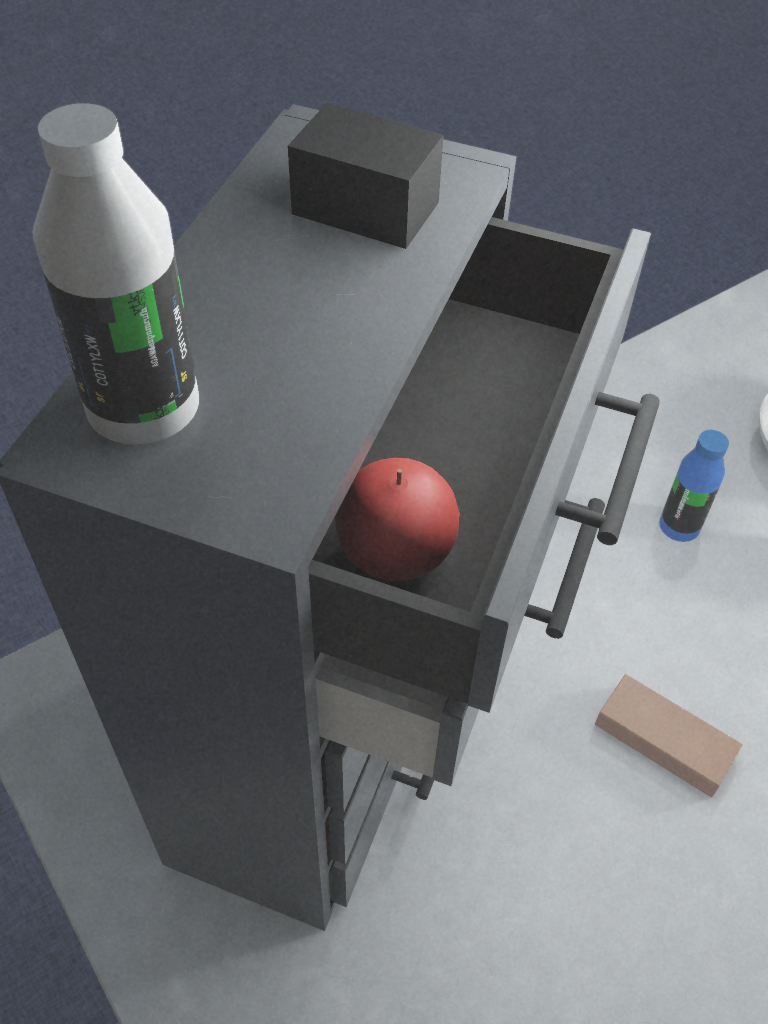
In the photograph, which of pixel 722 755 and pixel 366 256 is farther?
pixel 722 755

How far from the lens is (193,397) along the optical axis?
515 millimetres

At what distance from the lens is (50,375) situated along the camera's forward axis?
253.7cm

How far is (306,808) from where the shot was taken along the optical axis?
68.0 centimetres

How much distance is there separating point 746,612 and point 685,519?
0.115 meters

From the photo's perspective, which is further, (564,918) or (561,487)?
(564,918)

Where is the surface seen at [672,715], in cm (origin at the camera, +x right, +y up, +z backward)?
(27.2, -19.2, -98.6)

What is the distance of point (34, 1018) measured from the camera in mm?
1662

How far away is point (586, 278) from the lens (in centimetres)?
67.5

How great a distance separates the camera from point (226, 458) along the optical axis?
0.505m

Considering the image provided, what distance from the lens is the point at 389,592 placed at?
0.497m

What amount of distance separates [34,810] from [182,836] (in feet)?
0.638

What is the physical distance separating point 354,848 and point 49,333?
2.102 meters

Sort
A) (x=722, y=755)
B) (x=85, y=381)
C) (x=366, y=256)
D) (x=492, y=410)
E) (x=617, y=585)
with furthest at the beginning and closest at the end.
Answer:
(x=617, y=585) → (x=722, y=755) → (x=492, y=410) → (x=366, y=256) → (x=85, y=381)

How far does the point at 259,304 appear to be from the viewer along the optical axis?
0.573 m

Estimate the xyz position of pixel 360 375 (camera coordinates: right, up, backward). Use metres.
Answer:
(-0.012, 0.071, -0.541)

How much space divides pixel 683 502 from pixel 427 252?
1.939ft
